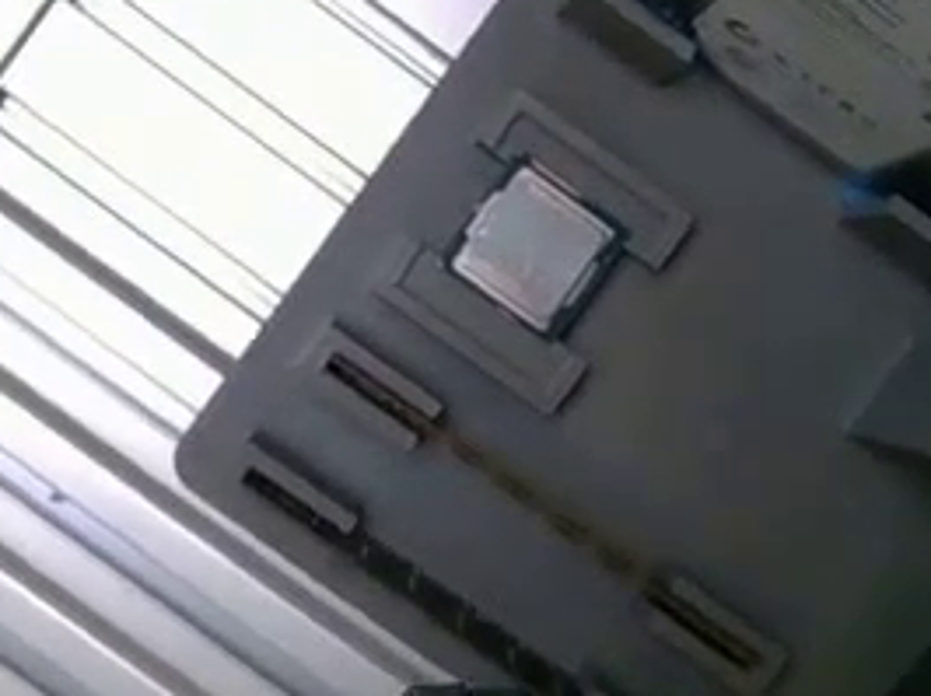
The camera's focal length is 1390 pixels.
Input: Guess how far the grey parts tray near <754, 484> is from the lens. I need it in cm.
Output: Its depth is about 37.1 cm.
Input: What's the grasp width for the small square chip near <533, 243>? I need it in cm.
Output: Around 3.6 cm, I'd say.
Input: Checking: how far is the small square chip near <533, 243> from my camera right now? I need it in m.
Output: Its depth is about 0.357 m.
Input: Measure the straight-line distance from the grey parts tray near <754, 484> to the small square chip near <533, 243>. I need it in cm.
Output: 8.9 cm
